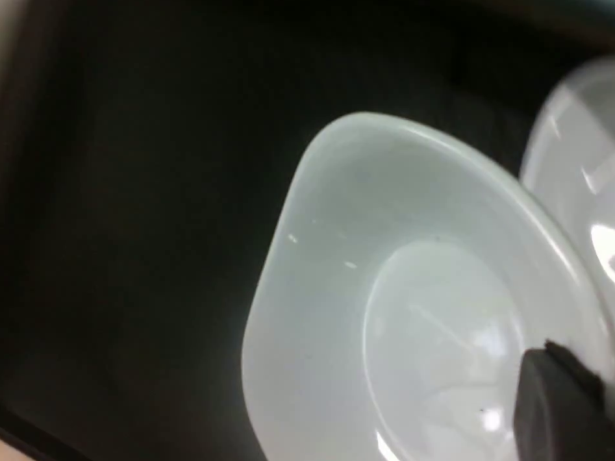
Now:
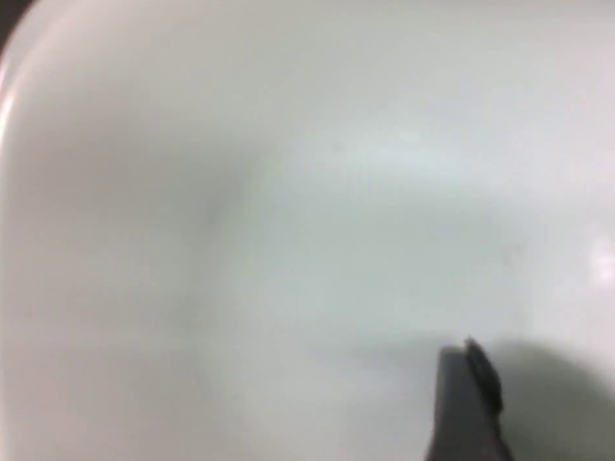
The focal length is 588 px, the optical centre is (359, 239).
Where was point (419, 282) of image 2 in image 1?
[585, 252]
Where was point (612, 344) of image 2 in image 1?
out of view
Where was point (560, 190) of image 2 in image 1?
out of view
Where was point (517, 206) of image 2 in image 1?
out of view
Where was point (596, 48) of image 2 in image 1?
out of view
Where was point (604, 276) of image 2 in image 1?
out of view
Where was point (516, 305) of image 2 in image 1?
out of view
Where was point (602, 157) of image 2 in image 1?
out of view
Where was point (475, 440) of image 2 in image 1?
on the gripper
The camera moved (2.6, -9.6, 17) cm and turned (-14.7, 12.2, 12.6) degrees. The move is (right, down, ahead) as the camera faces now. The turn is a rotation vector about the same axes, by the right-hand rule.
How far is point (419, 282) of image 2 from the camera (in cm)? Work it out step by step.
Same point in image 1: (585, 252)
Lens distortion: small
Without the rotation = (585, 252) rotated by (14.7, -12.2, -12.6) degrees = (437, 67)
Disparity in y = 67 - 282 = -215 px
Pixels from centre = 67 - 239 = -172 px
Depth = (focal length × move down - pixels from centre × move ahead) / disparity = (588 × (-9.6) - (-172) × 17) / (-215) = (-5644.8 - (-2924)) / (-215) = -2720.8 / (-215) = 12.7 cm
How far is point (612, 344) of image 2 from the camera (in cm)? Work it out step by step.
Same point in image 1: out of view, so can't triangulate
Depth by eye ≈ 12.2 cm
